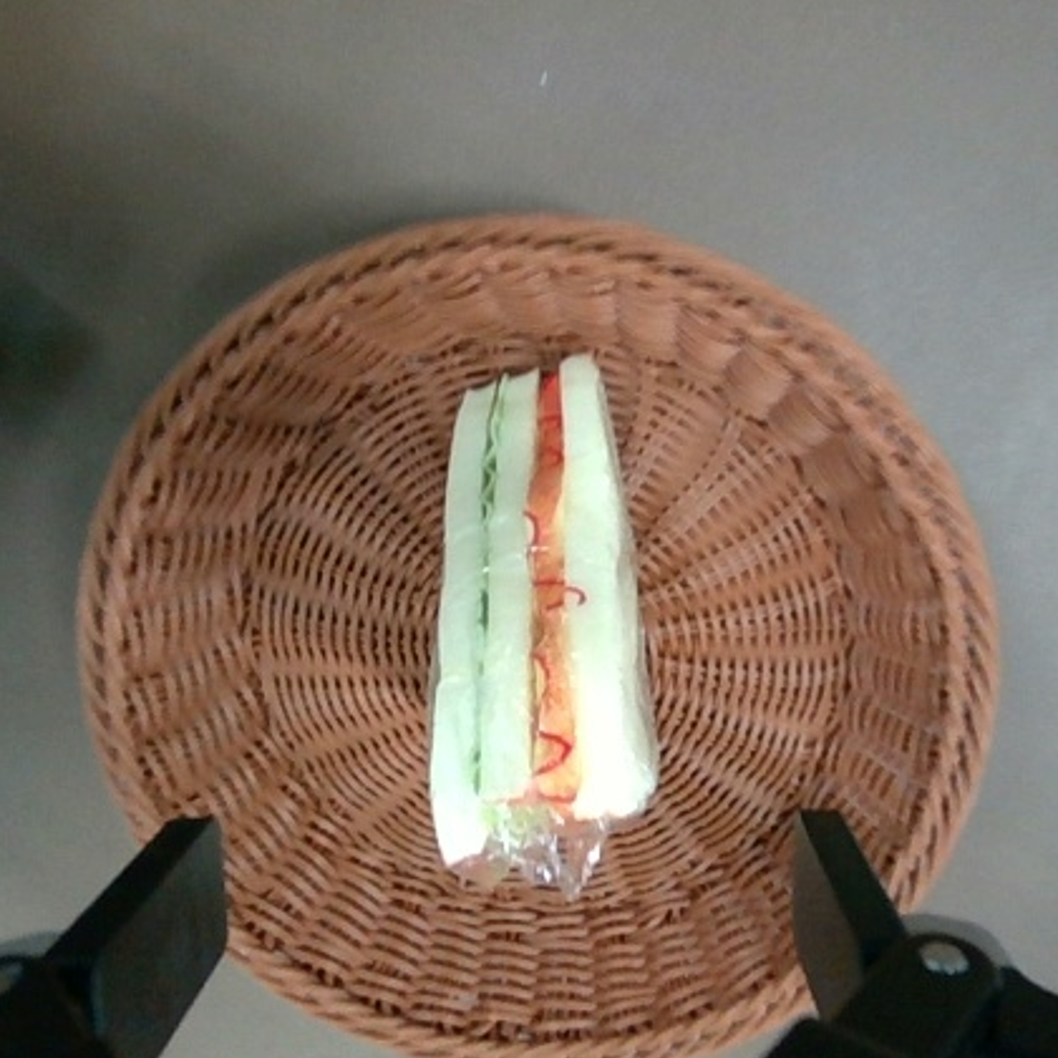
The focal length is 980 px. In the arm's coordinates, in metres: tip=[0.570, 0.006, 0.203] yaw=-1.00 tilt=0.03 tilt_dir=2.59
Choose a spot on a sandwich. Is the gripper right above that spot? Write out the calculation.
Sandwich: pixel (547, 613)
Going straight down, the gripper lands at: (606, 631)
Error right in the picture ≈ -0.015 m
Error up in the picture ≈ 0.004 m
Picture right, in the arm's axes = (cos(yaw), sin(yaw)) = (cos(-1.00), sin(-1.00)) = (0.540, -0.841)
Picture up, in the arm's axes = (-sin(yaw), cos(yaw)) = (0.841, 0.540)
Move = error right · picture right + error up · picture up = -0.015 · (0.540, -0.841) + 0.004 · (0.841, 0.540) = (-0.005, 0.015) m
Target = tip + move = (0.570, 0.006) + (-0.005, 0.015) = (0.565, 0.021) m
Distance to move = √((-0.005)² + 0.015²) = 0.016 m
Lined up (within 0.02 m)? 0.016 < 0.02, so yes
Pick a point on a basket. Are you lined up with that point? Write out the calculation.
Basket: pixel (285, 638)
Going straight down, the gripper lands at: (606, 631)
Error right in the picture ≈ -0.121 m
Error up in the picture ≈ -0.031 m
Picture right, in the arm's axes = (cos(yaw), sin(yaw)) = (cos(-1.00), sin(-1.00)) = (0.540, -0.841)
Picture up, in the arm's axes = (-sin(yaw), cos(yaw)) = (0.841, 0.540)
Move = error right · picture right + error up · picture up = -0.121 · (0.540, -0.841) + (-0.031) · (0.841, 0.540) = (-0.091, 0.085) m
Target = tip + move = (0.570, 0.006) + (-0.091, 0.085) = (0.479, 0.091) m
Distance to move = √((-0.091)² + 0.085²) = 0.125 m
Lined up (within 0.02 m)? 0.125 ≥ 0.02, so no
